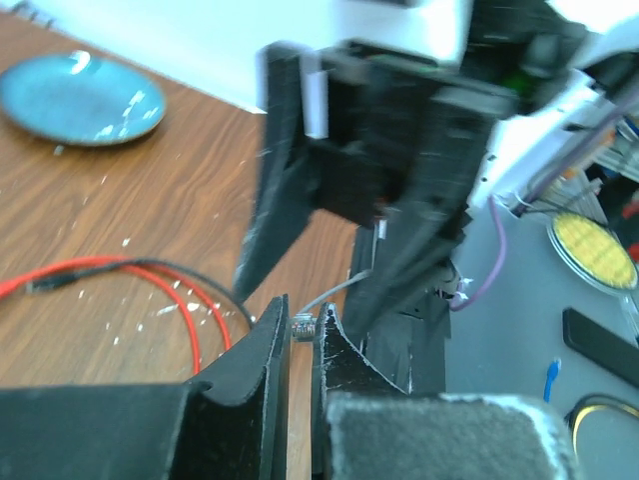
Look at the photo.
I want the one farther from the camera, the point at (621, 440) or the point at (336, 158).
point at (621, 440)
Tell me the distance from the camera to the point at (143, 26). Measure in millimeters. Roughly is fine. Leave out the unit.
721
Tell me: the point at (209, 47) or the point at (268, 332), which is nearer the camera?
point at (268, 332)
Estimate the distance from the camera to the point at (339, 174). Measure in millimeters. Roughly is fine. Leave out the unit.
212
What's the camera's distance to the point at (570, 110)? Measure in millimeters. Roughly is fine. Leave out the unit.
449
